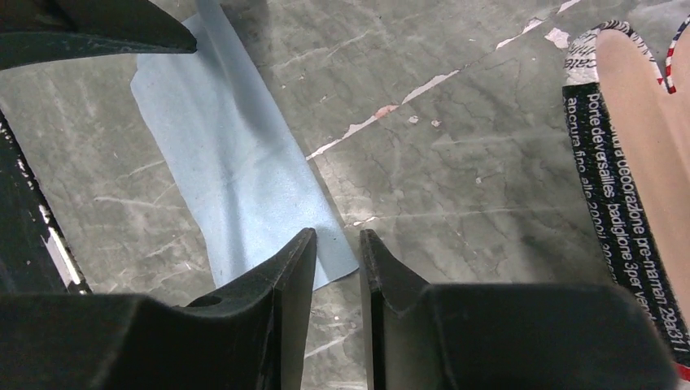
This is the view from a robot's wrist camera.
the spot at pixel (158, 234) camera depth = 18 centimetres
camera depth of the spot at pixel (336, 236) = 16 centimetres
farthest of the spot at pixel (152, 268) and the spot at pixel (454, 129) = the spot at pixel (152, 268)
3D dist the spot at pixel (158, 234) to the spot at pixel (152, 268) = 2 centimetres
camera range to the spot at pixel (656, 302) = 9 centimetres
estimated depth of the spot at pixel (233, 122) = 16 centimetres
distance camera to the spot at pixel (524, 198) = 14 centimetres
